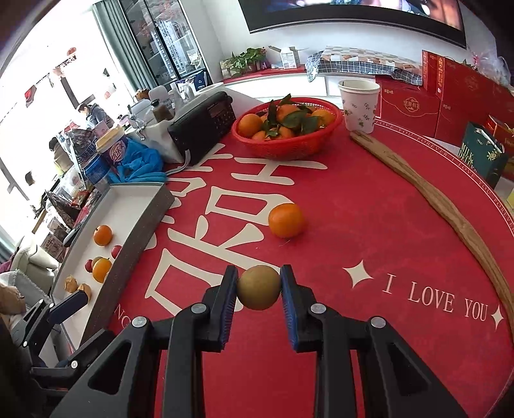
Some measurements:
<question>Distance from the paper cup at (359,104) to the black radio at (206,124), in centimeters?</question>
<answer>27 centimeters</answer>
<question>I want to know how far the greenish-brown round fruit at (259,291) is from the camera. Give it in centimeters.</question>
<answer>10 centimeters</answer>
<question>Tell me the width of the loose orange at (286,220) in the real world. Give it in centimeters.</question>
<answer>3 centimeters</answer>
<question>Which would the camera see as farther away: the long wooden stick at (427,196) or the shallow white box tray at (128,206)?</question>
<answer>the shallow white box tray</answer>
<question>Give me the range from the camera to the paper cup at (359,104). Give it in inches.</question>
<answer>9 inches</answer>
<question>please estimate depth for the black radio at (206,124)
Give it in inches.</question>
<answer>13 inches</answer>
